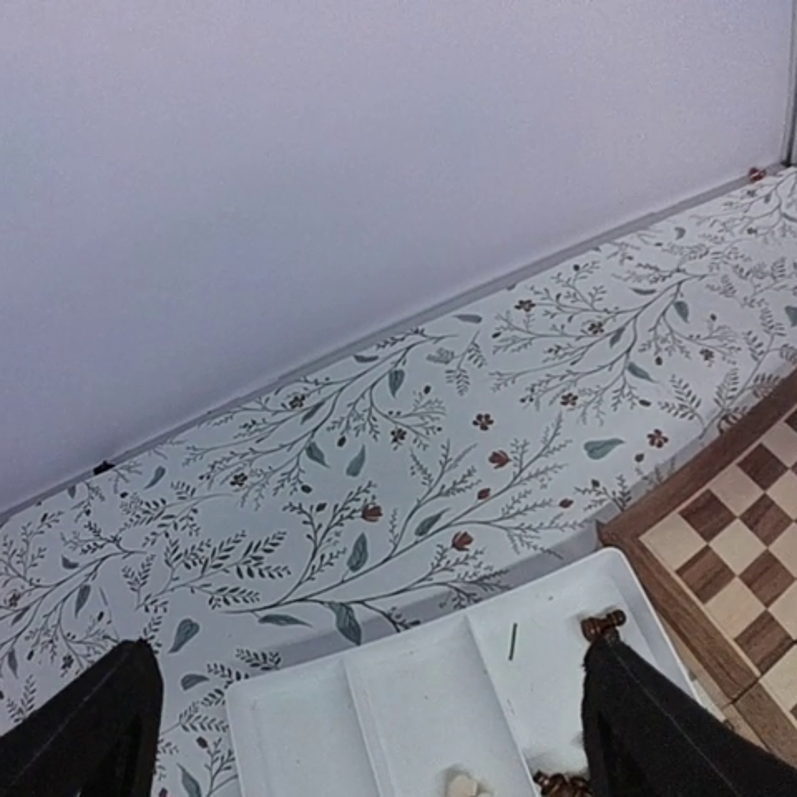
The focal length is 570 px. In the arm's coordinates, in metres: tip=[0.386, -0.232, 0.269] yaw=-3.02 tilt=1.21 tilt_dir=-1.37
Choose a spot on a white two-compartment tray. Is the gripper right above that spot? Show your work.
White two-compartment tray: at (371, 721)
Spot straight below the gripper: (472, 773)
Error right in the image ≈ -0.061 m
Error up in the image ≈ 0.038 m
Image right, in the arm's axes = (cos(yaw), sin(yaw)) = (cos(-3.02), sin(-3.02)) = (-0.993, -0.121)
Image up, in the arm's axes = (-sin(yaw), cos(yaw)) = (0.121, -0.993)
Move = error right × image right + error up × image up = -0.061 × (-0.993, -0.121) + 0.038 × (0.121, -0.993) = (0.065, -0.030) m
Goal = tip + move = (0.386, -0.232) + (0.065, -0.030) = (0.451, -0.262) m
Length of the move = √(0.065² + (-0.030)²) = 0.072 m
Lined up (within 0.02 m)? 0.072 ≥ 0.02, so no
